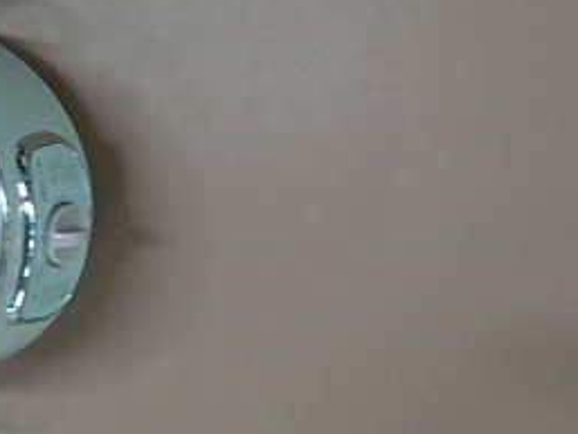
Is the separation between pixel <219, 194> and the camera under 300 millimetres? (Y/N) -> N
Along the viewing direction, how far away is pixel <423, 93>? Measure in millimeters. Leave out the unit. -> 593
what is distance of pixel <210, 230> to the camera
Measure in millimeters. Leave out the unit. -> 636
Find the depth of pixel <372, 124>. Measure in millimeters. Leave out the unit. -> 603
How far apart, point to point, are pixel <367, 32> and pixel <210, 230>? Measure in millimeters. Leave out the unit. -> 179
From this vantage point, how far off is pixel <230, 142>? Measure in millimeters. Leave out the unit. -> 625
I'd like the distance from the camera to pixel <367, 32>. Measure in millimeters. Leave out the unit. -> 597
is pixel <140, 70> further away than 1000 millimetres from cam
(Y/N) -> N
